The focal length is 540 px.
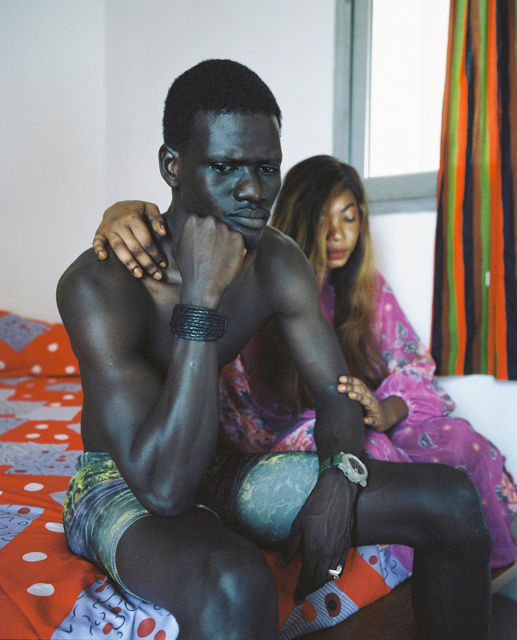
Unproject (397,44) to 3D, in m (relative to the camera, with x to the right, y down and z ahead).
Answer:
(0.54, -1.08, 2.12)

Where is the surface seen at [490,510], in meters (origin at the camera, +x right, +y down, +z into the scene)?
(0.65, 0.54, 1.53)

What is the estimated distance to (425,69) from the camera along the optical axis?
205cm

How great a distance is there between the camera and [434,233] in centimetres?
194

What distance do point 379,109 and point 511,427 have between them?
1.31m

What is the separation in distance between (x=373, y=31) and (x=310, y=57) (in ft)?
0.91

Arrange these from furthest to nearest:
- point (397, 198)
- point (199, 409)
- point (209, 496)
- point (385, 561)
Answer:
point (397, 198)
point (385, 561)
point (209, 496)
point (199, 409)

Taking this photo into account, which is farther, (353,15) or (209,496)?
(353,15)

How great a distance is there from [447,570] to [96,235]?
877mm

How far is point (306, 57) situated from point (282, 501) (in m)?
1.98

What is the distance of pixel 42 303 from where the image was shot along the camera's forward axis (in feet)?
10.8

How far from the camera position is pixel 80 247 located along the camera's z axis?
11.3 ft

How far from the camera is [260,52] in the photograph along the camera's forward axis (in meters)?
2.54

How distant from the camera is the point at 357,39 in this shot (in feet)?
7.23

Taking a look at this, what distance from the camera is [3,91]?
3.10m

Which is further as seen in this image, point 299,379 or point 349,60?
point 349,60

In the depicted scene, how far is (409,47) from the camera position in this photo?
6.84 feet

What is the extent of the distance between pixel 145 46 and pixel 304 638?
3159mm

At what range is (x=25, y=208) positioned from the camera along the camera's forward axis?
3.22m

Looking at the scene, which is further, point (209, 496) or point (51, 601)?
point (209, 496)

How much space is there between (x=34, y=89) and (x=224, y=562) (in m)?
3.24

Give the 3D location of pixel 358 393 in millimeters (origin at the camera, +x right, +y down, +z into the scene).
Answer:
(214, 158, 1164)

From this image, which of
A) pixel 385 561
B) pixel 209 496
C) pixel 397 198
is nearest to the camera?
pixel 209 496
